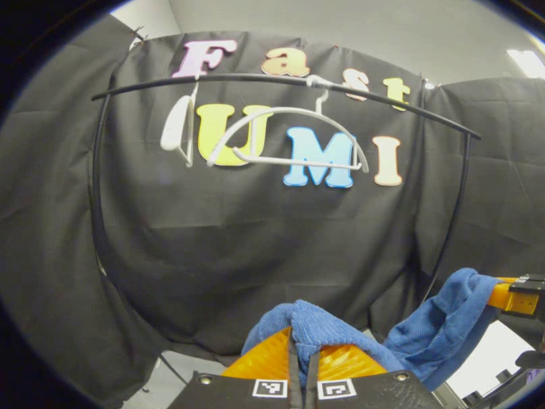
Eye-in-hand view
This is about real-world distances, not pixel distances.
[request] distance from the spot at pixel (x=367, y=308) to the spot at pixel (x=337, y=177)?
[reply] Just about 93.7 cm.
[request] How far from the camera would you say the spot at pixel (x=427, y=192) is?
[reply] 94.1 cm from the camera.
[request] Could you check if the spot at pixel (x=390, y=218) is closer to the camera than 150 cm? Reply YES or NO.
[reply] YES
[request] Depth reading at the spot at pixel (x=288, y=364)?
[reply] About 7.9 cm.
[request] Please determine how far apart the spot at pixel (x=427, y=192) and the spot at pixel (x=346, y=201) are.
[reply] About 48.5 cm, straight-line.
